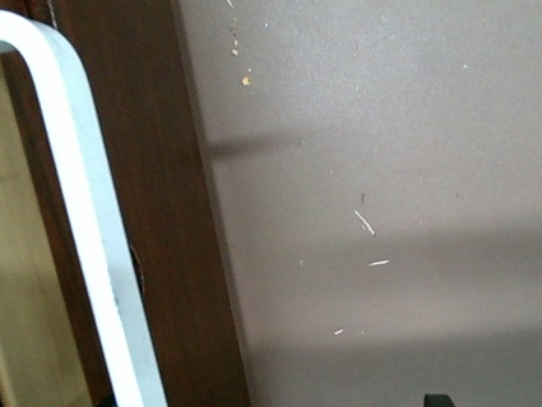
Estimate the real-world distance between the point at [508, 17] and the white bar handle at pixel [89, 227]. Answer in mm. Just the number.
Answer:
213
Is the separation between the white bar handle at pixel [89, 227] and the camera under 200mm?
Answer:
yes
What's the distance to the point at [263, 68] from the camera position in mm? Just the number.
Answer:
267
